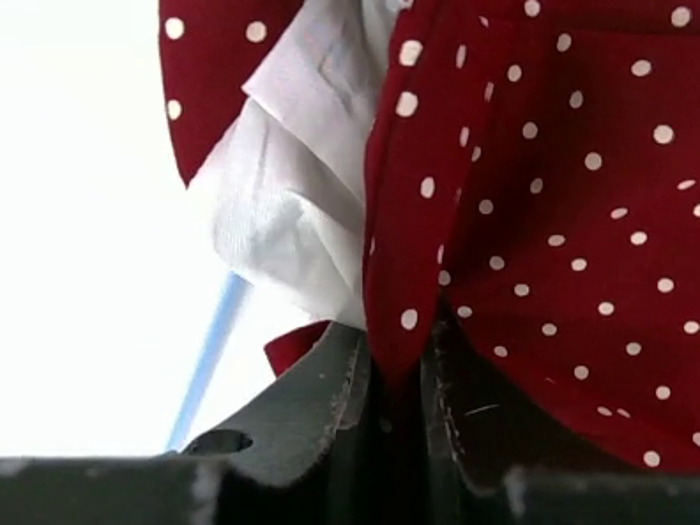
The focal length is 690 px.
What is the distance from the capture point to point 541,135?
145mm

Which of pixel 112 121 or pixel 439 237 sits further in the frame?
pixel 112 121

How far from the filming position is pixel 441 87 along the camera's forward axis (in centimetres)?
12.6

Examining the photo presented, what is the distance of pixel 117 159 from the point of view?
17.6cm

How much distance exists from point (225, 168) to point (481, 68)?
0.05 metres

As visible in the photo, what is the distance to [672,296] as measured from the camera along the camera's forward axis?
5.79 inches

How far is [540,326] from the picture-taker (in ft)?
0.51

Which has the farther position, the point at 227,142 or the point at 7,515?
the point at 227,142

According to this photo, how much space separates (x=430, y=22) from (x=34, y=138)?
107 millimetres

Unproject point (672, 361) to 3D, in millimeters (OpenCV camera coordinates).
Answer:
(73, 22, 151)

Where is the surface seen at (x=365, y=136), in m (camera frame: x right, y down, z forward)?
(0.003, -0.024, 0.135)

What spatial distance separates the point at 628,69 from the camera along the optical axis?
13.8 centimetres

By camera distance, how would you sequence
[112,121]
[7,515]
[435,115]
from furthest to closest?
[112,121] > [435,115] > [7,515]

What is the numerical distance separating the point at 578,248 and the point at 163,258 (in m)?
0.10

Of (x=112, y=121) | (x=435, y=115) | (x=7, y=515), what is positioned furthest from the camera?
(x=112, y=121)

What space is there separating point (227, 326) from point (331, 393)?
3.00 inches

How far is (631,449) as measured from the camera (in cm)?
14.7

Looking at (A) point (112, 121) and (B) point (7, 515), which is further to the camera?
(A) point (112, 121)

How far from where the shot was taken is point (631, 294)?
5.83 inches

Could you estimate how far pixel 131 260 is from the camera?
0.576 ft

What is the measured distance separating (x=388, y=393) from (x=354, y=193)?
3.9 centimetres

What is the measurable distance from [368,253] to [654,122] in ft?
0.22

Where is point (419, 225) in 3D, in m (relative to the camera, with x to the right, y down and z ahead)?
(0.013, -0.007, 0.124)
